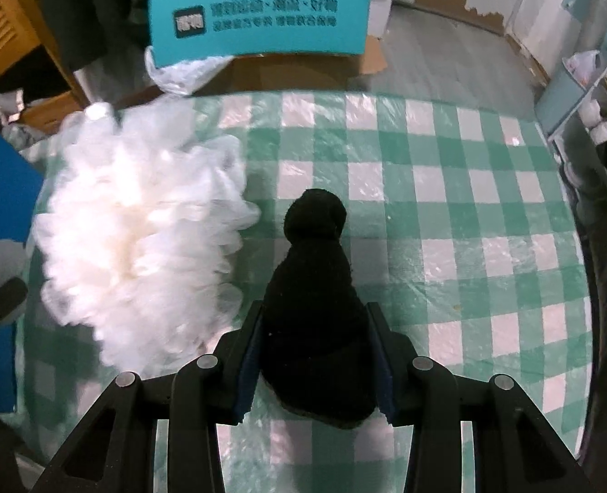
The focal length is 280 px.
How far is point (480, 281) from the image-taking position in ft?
0.67

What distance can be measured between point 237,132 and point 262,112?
1.19 inches

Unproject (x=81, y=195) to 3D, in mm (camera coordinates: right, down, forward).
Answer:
(-112, -24, 107)

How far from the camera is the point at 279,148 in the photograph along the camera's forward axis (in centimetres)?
23.9

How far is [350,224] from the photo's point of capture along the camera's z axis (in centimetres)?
22.5

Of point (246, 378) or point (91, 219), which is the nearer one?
point (246, 378)

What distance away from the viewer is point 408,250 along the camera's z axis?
217mm

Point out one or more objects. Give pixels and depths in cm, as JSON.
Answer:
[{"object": "table", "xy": [464, 218], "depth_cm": 22.1}, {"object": "rolled black sock", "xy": [315, 300], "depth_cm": 9.9}]

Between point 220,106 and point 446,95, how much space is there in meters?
0.85

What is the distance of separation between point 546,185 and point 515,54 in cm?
147.2

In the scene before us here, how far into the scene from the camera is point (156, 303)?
11.6 cm

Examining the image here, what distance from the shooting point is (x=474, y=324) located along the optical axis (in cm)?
19.3

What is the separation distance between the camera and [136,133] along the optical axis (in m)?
0.12

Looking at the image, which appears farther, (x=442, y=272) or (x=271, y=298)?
(x=442, y=272)

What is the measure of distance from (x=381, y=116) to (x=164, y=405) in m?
0.27

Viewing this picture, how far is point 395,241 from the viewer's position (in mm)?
219

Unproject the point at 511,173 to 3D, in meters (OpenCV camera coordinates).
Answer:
(0.213, -0.074, 0.225)

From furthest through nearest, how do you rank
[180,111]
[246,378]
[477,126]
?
[477,126]
[180,111]
[246,378]
